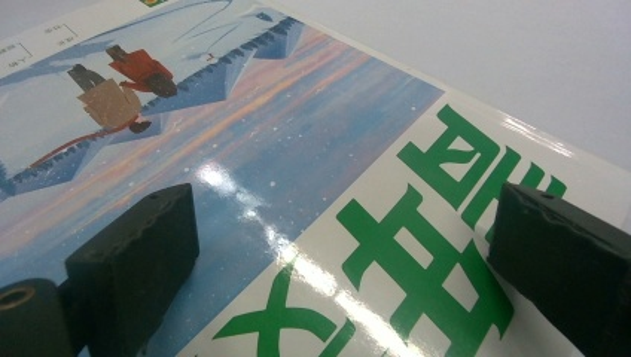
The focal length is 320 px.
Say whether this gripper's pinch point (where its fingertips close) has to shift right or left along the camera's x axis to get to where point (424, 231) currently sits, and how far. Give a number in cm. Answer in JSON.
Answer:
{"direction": "right", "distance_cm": 2.6}

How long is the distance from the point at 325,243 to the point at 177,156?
6.4 centimetres

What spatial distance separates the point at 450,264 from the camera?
95mm

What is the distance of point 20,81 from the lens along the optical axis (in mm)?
146

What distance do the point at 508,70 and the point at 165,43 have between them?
171 millimetres

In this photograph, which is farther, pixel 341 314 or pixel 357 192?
pixel 357 192

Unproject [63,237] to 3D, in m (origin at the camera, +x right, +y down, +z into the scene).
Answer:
(-0.079, 0.019, 0.101)

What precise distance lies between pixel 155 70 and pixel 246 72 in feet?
0.139

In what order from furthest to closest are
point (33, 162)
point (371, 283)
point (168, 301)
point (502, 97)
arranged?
point (502, 97) → point (33, 162) → point (371, 283) → point (168, 301)

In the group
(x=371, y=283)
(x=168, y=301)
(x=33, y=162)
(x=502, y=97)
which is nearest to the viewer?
(x=168, y=301)

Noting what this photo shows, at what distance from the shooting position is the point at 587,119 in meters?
0.140

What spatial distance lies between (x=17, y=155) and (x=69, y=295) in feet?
0.334

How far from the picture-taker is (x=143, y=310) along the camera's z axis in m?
0.061

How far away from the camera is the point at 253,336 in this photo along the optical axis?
3.32 inches

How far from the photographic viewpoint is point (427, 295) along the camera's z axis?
90mm

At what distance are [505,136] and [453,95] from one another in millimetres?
27

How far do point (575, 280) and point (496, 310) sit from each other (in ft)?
0.096

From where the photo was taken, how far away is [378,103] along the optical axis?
0.135 meters

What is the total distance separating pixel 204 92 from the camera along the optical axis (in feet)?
0.458

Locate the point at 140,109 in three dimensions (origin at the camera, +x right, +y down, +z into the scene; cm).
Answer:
(-7.2, -2.9, 13.4)

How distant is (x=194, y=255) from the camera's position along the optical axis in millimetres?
94

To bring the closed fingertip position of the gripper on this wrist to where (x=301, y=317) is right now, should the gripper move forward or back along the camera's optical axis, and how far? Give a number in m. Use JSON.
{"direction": "back", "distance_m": 0.025}

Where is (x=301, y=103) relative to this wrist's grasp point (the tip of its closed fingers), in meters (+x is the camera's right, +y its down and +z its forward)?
(-0.014, -0.038, 0.023)

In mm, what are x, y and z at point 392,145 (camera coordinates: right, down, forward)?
(29, -12, 122)

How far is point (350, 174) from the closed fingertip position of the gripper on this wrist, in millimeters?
9

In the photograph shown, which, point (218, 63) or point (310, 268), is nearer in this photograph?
point (310, 268)

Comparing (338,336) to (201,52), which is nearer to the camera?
(338,336)
